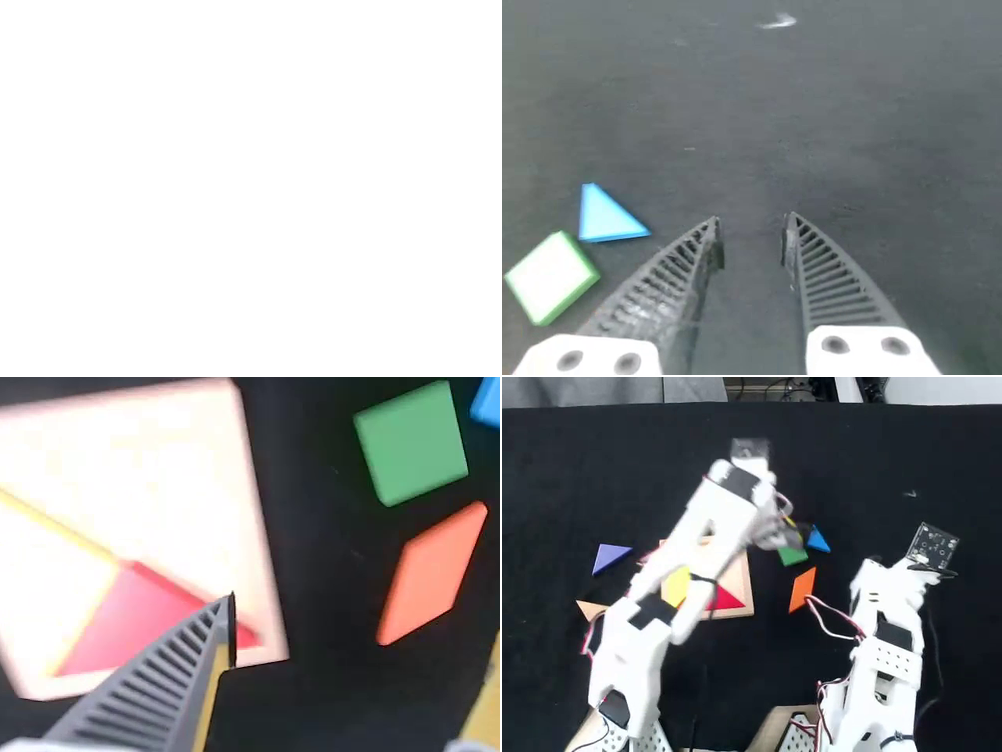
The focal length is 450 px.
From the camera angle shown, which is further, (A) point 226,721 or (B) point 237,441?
(A) point 226,721

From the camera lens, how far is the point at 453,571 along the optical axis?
19.0cm

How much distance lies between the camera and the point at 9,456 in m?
0.16

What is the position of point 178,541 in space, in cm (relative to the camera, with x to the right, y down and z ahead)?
(-2.8, -0.9, 17.8)

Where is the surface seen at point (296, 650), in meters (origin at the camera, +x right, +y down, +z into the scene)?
(0.021, 0.039, 0.207)

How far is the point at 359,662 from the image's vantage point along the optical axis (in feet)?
0.69

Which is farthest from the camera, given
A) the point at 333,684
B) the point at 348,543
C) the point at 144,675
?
the point at 333,684

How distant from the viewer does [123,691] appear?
0.308 ft

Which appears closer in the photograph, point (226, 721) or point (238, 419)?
point (238, 419)

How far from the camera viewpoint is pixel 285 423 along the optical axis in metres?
0.16

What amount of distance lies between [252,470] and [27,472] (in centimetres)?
8.2

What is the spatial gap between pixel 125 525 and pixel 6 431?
52mm

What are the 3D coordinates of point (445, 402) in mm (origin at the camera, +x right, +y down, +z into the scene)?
(69, -57, 157)

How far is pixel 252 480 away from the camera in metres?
0.17

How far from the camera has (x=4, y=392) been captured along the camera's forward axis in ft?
0.52

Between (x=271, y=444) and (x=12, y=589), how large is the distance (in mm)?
120

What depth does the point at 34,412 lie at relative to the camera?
0.16 m

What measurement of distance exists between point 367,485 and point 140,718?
0.12 meters

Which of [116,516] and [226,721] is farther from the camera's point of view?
[226,721]

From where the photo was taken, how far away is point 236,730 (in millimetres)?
229

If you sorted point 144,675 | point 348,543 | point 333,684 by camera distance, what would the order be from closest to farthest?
point 144,675 → point 348,543 → point 333,684

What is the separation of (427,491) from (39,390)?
14.6 cm

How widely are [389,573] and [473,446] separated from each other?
0.193 feet
